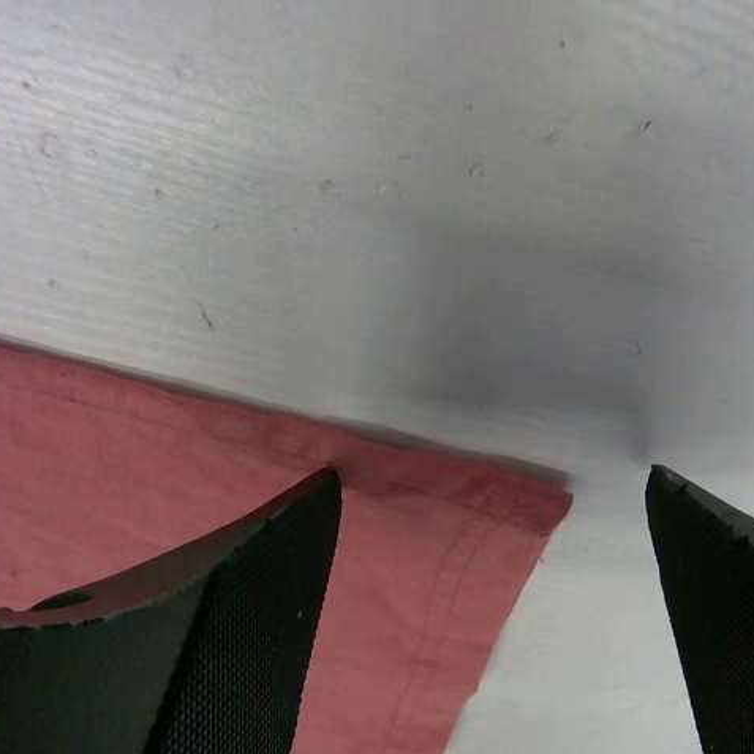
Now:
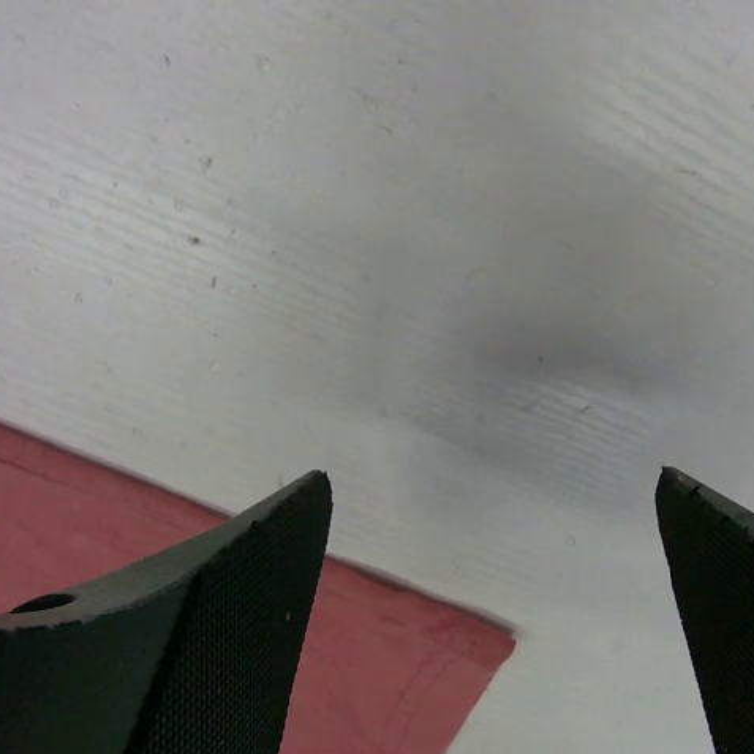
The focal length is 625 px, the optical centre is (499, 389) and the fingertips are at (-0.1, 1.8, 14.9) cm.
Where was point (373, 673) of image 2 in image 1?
[396, 555]
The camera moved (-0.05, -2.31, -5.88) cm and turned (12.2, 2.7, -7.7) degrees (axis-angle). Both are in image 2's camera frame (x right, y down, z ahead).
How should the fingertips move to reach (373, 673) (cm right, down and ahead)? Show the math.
Match in image 1: (396, 555)
Lens distortion: small
Corrected for the turn = (396, 555) rotated by (-12.2, -2.7, 7.7) degrees = (323, 691)
Shift in x = 323 − 373 = -50 px
Pixels from centre = 323 − 499 = -176 px
Depth = (focal length × move right − pixels from centre × move ahead) / shift = (625 × (-0.05) − (-176) × (-5.88)) / (-50) = (-31.25 − 1034.88) / (-50) = -1066.13 / (-50) = 21.3 cm
Right of the camera = (x − centre x) × depth / focal length = (373 − 499) × 21.3 / 625 = -4.3 cm
Down from the camera = (y − centre y) × depth / focal length = (673 − 389) × 21.3 / 625 = 9.7 cm
Offset = (right, down, depth) − fingertips = (-4.3, 9.7, 21.3) − (-0.1, 1.8, 14.9) = (-4.2, 7.9, 6.4) cm
Is that point where the fingertips would close? no
